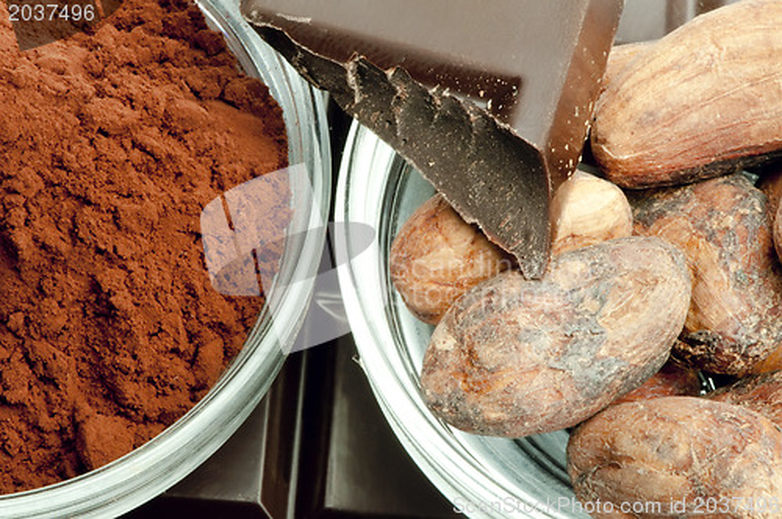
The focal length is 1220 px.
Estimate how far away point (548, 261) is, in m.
0.10
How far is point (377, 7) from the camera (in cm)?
10.1
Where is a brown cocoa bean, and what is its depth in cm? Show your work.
Location: (556, 340)
Edges: (427, 402), (687, 274)
Apparent size = √((687 − 427)² + (402 − 274)²) = 290 px
True size ≈ 2.3 cm
Depth = focal length × true size / apparent size = 1220 × 2.3 / 290 = 9.7 cm
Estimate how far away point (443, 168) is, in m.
0.10
